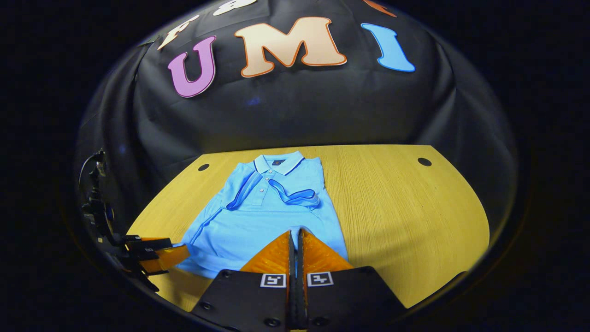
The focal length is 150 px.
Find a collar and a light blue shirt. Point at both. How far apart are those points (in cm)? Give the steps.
Collar: pixel (293, 158), depth: about 47.6 cm
Light blue shirt: pixel (271, 201), depth: about 33.0 cm
Gap in the image plane: about 13.4 cm
Depth gap = 47.6 - 33.0 = 14.6 cm
Straight-line distance = sqrt(gap in the image plane^2 + depth gap^2) = sqrt(13.4^2 + 14.6^2) = 19.8 cm
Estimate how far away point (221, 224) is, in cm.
28.0
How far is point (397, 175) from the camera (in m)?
0.332
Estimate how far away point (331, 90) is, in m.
0.408
